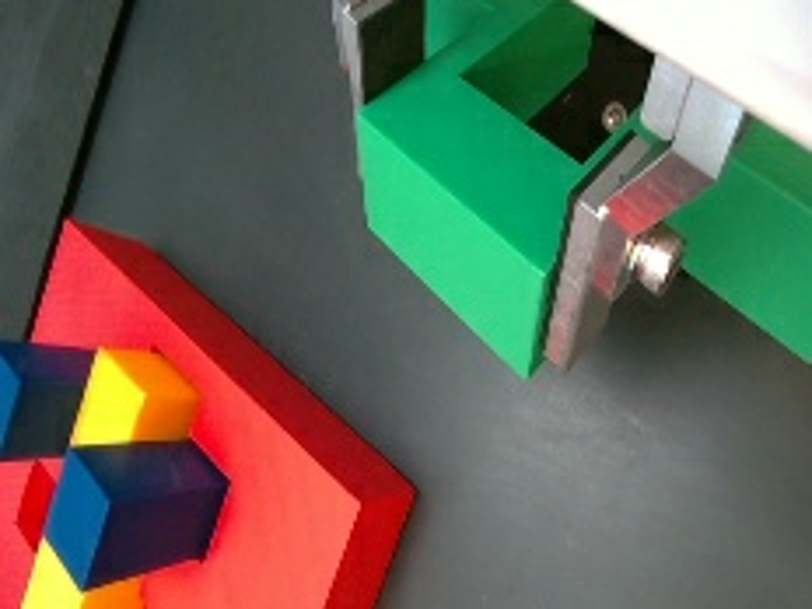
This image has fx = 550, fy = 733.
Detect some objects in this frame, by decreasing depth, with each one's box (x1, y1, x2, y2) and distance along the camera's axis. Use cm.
1. yellow block: [74, 350, 200, 444]; 24.0 cm
2. blue block: [0, 343, 94, 458]; 23.6 cm
3. blue block: [46, 441, 228, 592]; 20.3 cm

